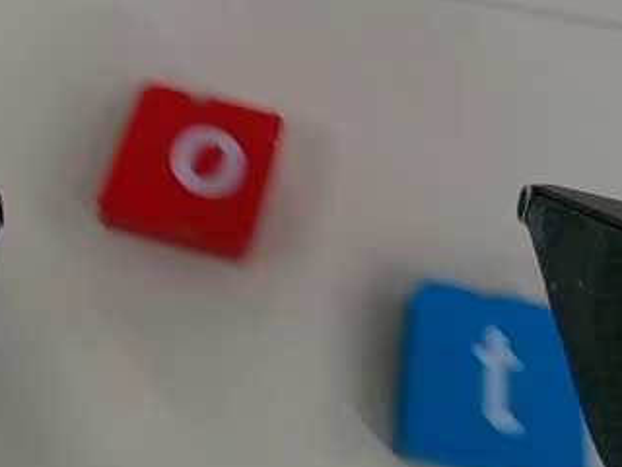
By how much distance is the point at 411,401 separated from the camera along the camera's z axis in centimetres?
14.9

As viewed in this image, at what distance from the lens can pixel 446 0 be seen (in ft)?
0.65

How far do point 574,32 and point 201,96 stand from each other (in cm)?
9.9

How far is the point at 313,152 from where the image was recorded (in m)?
0.17

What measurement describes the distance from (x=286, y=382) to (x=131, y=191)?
0.05 m

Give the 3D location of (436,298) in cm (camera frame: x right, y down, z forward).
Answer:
(2.4, 1.2, 15.6)

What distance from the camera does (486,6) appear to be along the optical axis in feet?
0.65

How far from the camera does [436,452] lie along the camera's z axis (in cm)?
14.6

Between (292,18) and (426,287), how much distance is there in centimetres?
7.6

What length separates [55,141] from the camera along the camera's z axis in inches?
6.63

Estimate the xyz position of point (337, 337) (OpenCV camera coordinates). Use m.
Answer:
(0.005, 0.021, 0.161)

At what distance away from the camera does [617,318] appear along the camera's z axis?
0.09 meters

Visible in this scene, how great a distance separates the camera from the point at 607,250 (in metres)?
0.09

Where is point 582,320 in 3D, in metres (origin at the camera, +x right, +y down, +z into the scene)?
(0.031, 0.010, 0.094)

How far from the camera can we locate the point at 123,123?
171 mm
